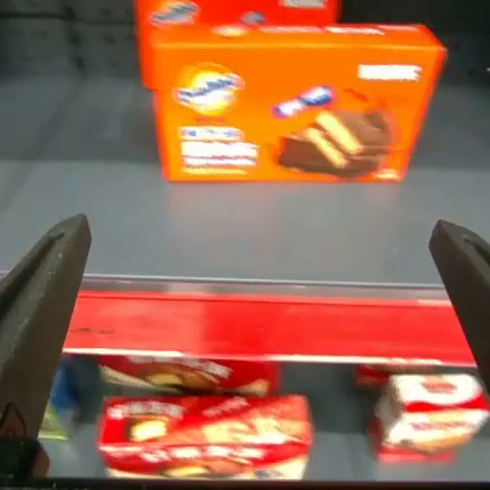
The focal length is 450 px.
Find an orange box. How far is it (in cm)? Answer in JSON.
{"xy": [293, 102], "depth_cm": 27.8}
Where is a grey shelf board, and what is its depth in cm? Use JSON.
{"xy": [238, 232], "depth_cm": 28.3}
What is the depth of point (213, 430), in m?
0.480
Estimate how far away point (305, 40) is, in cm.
25.9
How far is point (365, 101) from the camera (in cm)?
27.6
